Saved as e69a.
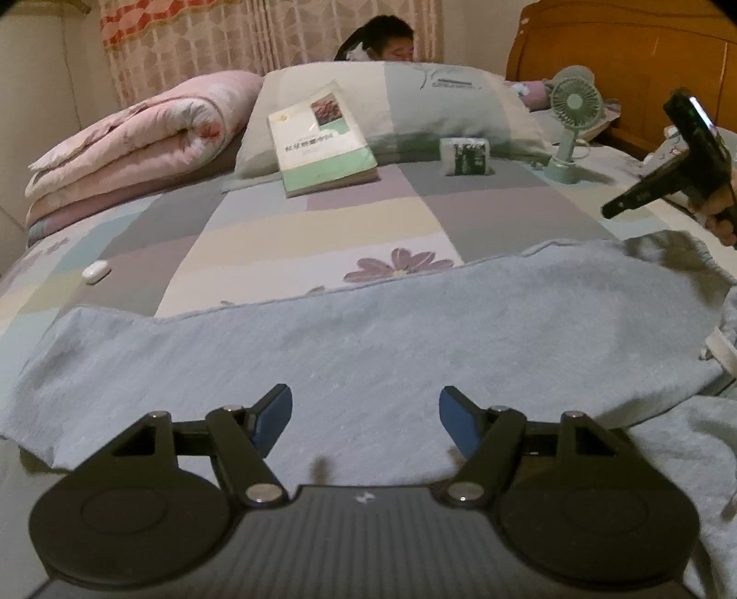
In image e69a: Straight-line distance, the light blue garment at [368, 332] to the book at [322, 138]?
465 millimetres.

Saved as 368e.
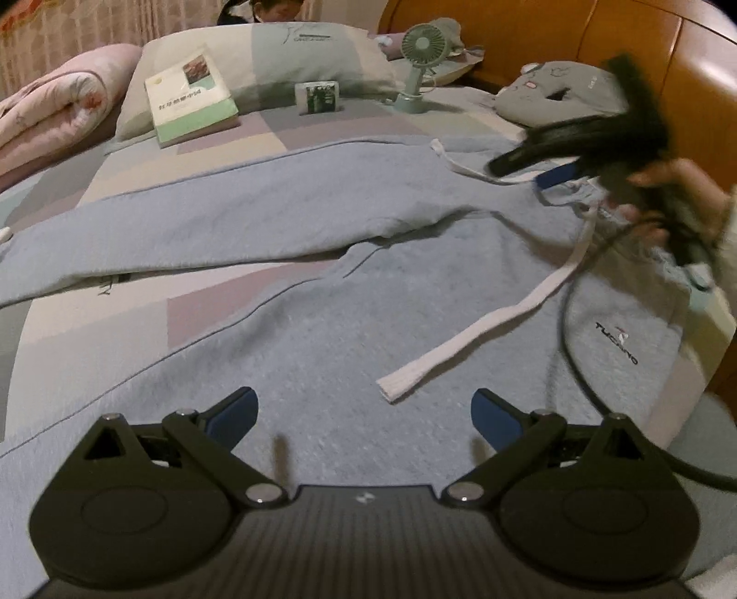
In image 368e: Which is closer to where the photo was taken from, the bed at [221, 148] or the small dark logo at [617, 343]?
The small dark logo.

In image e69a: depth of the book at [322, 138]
588 millimetres.

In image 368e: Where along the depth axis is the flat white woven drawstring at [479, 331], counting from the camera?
222 millimetres.

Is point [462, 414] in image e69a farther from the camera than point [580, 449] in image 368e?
Yes.

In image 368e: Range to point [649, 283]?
268 millimetres.

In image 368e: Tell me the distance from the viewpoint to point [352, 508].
56 millimetres.

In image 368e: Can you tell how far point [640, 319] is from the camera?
237 millimetres.

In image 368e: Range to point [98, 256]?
275 millimetres.

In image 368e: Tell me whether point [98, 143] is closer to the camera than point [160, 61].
No.

